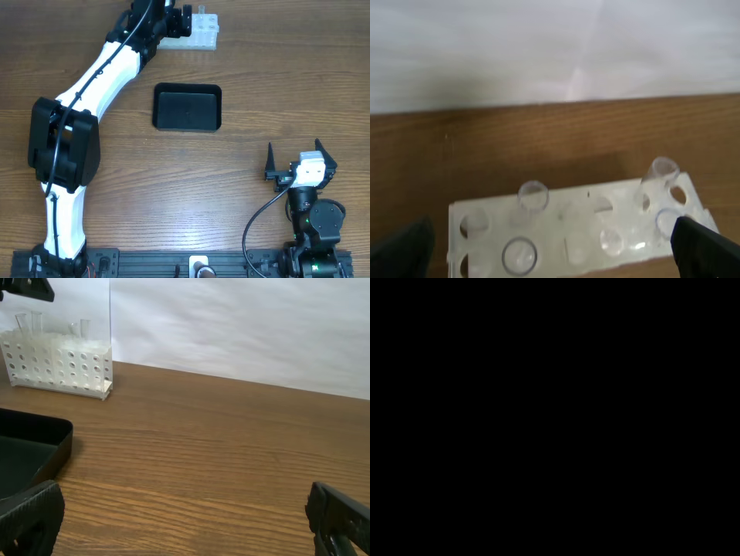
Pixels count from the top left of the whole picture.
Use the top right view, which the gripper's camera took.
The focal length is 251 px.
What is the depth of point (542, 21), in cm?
22.3
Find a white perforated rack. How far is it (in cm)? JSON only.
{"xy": [572, 224], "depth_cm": 16.8}
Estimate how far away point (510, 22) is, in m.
0.218
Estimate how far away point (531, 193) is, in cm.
17.3
